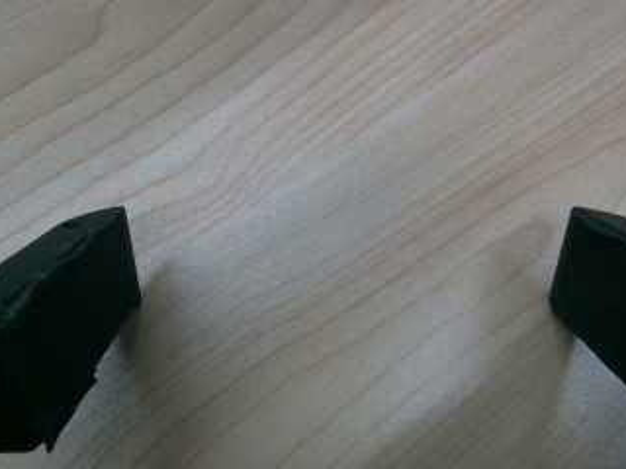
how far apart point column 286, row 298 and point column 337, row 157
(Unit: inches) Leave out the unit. 1.6
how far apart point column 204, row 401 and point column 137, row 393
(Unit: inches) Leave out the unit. 0.6
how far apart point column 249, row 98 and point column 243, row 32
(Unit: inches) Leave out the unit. 1.0
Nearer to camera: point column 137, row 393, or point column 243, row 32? point column 137, row 393
